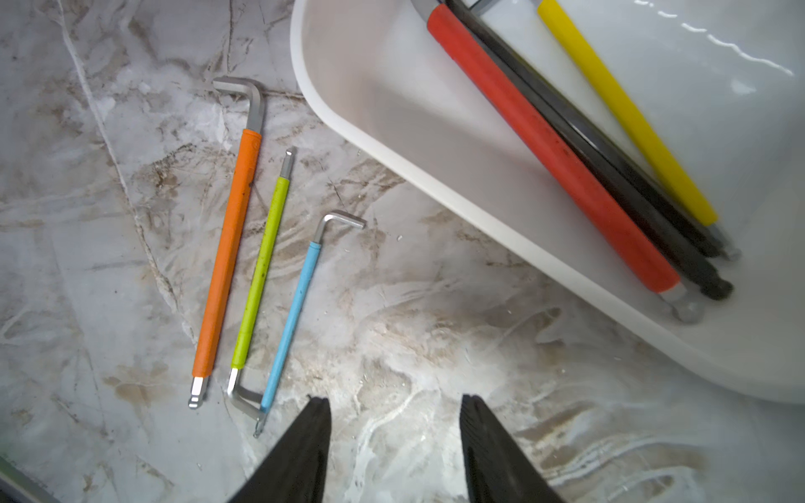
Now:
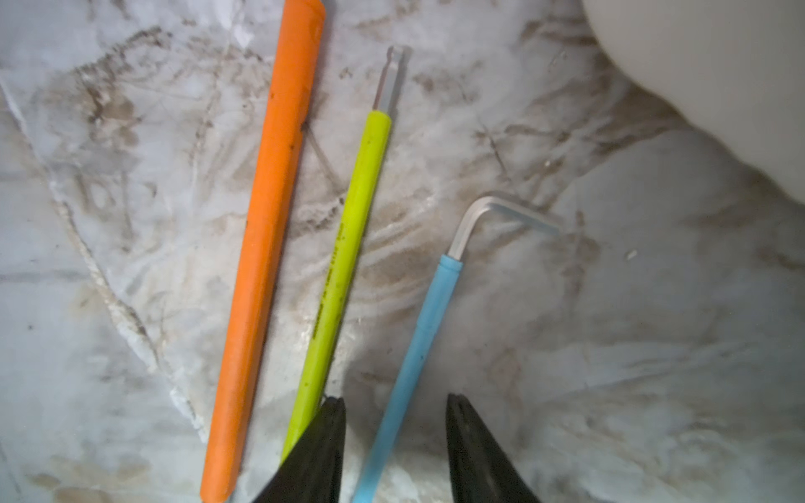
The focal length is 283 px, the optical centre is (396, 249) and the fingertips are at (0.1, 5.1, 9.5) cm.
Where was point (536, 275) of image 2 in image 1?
[357, 250]
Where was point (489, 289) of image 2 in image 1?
[336, 258]
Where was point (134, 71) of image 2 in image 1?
[178, 162]
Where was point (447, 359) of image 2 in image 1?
[318, 296]
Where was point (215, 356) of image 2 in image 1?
[205, 302]
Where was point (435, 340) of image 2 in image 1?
[310, 285]
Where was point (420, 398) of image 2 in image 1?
[305, 318]
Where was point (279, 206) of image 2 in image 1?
[237, 222]
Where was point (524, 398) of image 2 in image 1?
[355, 315]
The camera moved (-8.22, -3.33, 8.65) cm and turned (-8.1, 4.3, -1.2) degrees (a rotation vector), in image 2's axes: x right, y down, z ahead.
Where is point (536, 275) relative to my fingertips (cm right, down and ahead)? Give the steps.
Same point in image 1: (357, 250)
Lens distortion: small
Without the rotation = (357, 250) rotated by (8.1, -4.3, 1.2) degrees = (335, 208)
Shift in x = 335 - 536 = -201 px
Pixels from centre = 335 - 396 = -61 px
Depth = (focal length · move right - pixels from centre · move ahead) / shift = (283 · (-8.22) - (-61) · 8.65) / (-201) = (-2326.26 - (-527.65)) / (-201) = -1798.61 / (-201) = 8.9 cm
Right of the camera = (x - centre x) · depth / focal length = (536 - 396) · 8.9 / 283 = 4.4 cm
Down from the camera = (y - centre y) · depth / focal length = (275 - 249) · 8.9 / 283 = 0.8 cm
From the fingertips = (right, down, depth) - fingertips = (4.4, 0.8, 8.9) - (0.1, 5.1, 9.5) = (4.3, -4.3, -0.6) cm
Would the fingertips close on that exact spot? no
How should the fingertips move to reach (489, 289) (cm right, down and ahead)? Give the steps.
Same point in image 1: (336, 258)
Lens distortion: small
Without the rotation = (336, 258) rotated by (8.1, -4.3, 1.2) degrees = (313, 216)
Shift in x = 313 - 489 = -176 px
Pixels from centre = 313 - 396 = -83 px
Depth = (focal length · move right - pixels from centre · move ahead) / shift = (283 · (-8.22) - (-83) · 8.65) / (-176) = (-2326.26 - (-717.95)) / (-176) = -1608.31 / (-176) = 9.1 cm
Right of the camera = (x - centre x) · depth / focal length = (489 - 396) · 9.1 / 283 = 3.0 cm
Down from the camera = (y - centre y) · depth / focal length = (289 - 249) · 9.1 / 283 = 1.3 cm
From the fingertips = (right, down, depth) - fingertips = (3.0, 1.3, 9.1) - (0.1, 5.1, 9.5) = (2.9, -3.8, -0.4) cm
Would the fingertips close on that exact spot? no
